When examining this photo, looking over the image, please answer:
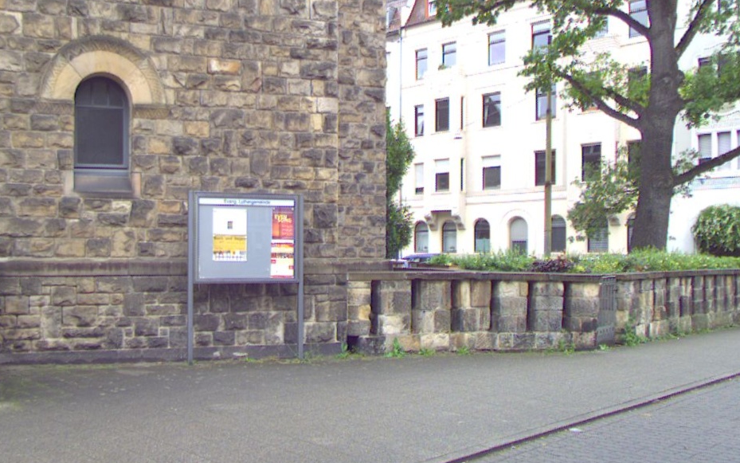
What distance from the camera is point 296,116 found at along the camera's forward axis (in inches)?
401

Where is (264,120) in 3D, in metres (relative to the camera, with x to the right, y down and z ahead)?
(-1.35, -1.35, 9.99)

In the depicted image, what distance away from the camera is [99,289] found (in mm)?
8912

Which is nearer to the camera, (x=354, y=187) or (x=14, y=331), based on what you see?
(x=14, y=331)

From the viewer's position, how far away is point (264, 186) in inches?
392

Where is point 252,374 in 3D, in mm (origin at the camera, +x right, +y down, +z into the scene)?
(-1274, 1491, 8502)

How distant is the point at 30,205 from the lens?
8.65 metres

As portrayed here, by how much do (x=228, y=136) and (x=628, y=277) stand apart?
6.82 meters

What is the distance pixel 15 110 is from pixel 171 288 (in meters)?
2.69

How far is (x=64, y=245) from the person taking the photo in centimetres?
885

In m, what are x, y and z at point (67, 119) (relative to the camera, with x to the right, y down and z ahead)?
(-3.51, -1.27, 8.83)

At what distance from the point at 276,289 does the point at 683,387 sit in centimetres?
465

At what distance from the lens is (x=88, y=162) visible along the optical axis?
364 inches

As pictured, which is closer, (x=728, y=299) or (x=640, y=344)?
(x=640, y=344)

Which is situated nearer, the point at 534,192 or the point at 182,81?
the point at 182,81

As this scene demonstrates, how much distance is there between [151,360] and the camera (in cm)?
911

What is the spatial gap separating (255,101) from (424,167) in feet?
139

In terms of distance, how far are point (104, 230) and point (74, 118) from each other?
1399mm

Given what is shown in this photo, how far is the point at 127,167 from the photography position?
943cm

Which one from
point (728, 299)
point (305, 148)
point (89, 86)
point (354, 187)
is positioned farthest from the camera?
point (728, 299)

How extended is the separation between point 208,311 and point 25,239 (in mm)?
2324

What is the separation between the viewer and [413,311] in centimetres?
1094

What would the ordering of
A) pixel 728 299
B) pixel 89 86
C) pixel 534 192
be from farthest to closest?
pixel 534 192 → pixel 728 299 → pixel 89 86
